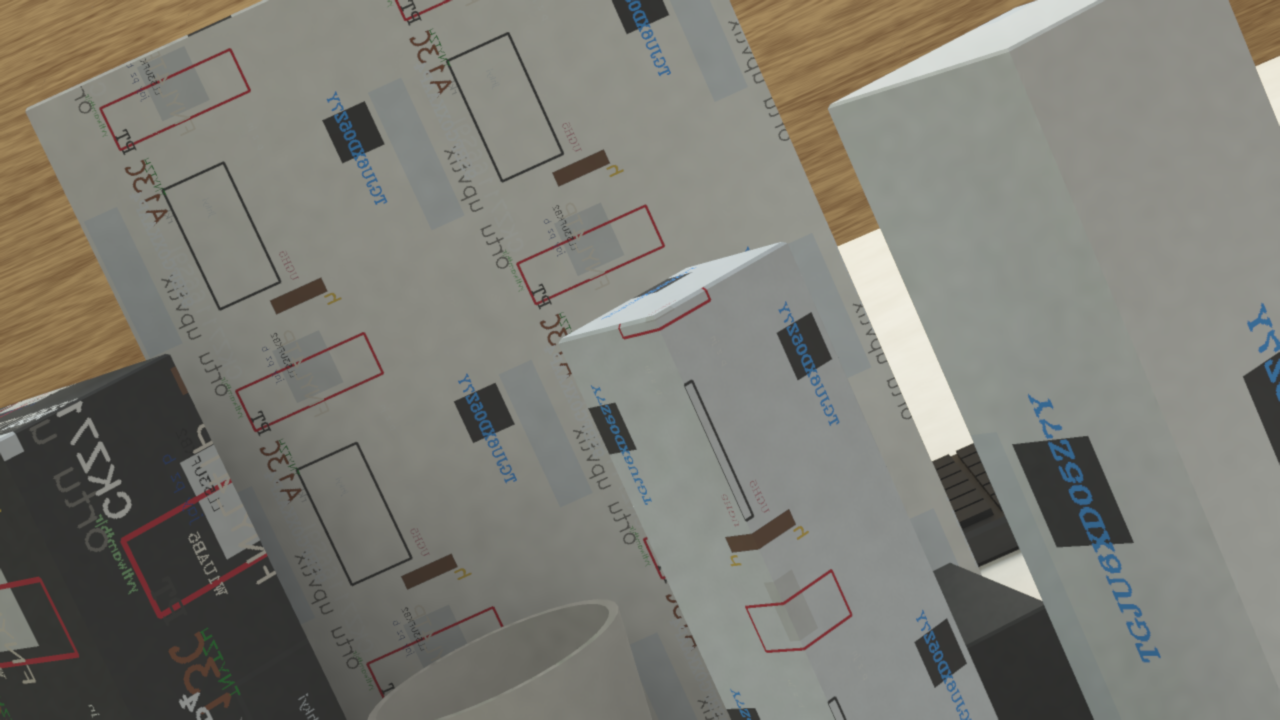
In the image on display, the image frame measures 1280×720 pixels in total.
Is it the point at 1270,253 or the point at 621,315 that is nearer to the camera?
the point at 621,315

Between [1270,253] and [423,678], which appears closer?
[1270,253]

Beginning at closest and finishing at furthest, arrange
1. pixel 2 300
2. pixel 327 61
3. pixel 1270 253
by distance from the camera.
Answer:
pixel 1270 253, pixel 327 61, pixel 2 300

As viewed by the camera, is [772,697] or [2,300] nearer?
[772,697]

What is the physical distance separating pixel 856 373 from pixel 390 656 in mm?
172

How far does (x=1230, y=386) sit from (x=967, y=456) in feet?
1.458

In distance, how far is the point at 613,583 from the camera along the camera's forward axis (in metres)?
0.812

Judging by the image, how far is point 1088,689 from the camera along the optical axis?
671 mm

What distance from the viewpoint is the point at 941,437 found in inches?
46.62

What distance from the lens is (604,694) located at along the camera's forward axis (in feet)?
2.407

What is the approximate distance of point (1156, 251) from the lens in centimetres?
60.6

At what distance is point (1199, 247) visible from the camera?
0.613 metres

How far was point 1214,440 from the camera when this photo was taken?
0.610 metres

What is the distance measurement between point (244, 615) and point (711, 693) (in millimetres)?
158

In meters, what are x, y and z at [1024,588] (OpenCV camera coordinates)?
(0.136, 0.081, 0.910)

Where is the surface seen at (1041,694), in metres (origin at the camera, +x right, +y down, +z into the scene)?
(0.107, 0.089, 0.682)

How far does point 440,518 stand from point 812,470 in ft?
0.836

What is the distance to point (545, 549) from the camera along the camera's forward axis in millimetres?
809

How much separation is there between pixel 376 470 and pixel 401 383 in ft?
0.094

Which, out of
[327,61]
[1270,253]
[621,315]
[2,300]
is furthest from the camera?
[2,300]

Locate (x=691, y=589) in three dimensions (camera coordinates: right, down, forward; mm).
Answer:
(12, 53, 588)

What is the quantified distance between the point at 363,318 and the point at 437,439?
0.044 meters

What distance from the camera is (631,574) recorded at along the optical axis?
0.812 m
